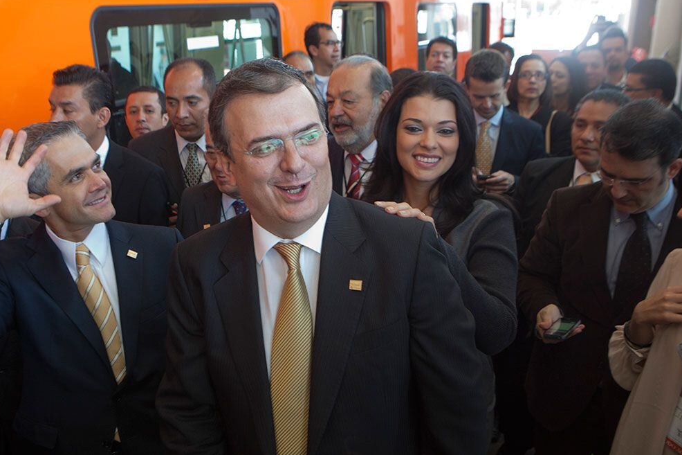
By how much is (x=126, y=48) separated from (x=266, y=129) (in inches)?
120

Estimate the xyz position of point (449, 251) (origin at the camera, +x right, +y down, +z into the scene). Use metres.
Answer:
(0.29, 0.07, 1.60)

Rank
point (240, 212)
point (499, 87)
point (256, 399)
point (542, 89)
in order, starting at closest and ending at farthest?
point (256, 399) → point (240, 212) → point (499, 87) → point (542, 89)

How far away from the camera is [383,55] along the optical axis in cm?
694

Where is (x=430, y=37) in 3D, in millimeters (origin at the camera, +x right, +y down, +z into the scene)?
(1250, -2661, 8238)

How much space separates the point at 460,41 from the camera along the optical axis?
9.44 metres

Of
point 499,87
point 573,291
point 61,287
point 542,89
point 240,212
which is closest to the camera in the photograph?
point 61,287

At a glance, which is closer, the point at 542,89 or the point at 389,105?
the point at 389,105

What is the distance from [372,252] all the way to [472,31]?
10060 millimetres

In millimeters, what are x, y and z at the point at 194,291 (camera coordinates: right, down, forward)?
(-380, 164, 1516)

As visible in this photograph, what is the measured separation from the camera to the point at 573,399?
240 centimetres

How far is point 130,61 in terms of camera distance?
4.10 metres

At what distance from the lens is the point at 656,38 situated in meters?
9.84

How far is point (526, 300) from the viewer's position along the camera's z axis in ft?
8.06

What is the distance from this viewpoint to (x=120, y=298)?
2056mm

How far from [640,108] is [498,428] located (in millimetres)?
2111

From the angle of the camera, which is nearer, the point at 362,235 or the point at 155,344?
the point at 362,235

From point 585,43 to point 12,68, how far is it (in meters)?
7.41

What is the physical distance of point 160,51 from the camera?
425 cm

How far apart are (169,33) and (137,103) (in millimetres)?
587

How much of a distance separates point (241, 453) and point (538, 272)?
1562 millimetres

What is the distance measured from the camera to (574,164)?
311 centimetres

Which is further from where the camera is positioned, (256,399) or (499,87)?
(499,87)
